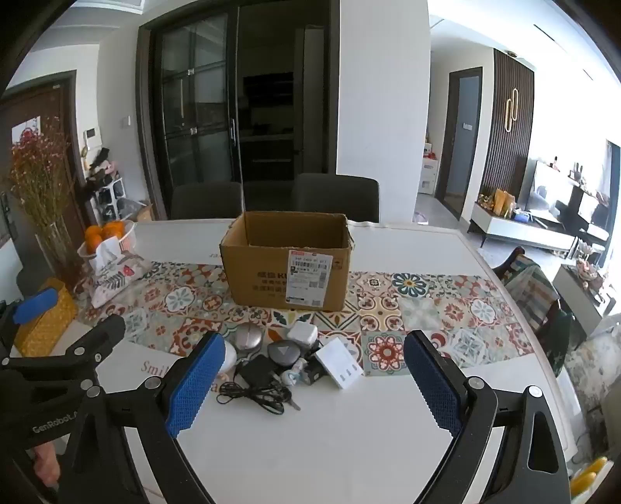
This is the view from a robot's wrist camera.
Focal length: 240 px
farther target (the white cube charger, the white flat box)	the white cube charger
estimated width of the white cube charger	5.0 cm
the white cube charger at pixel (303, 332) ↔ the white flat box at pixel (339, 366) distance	9.4 cm
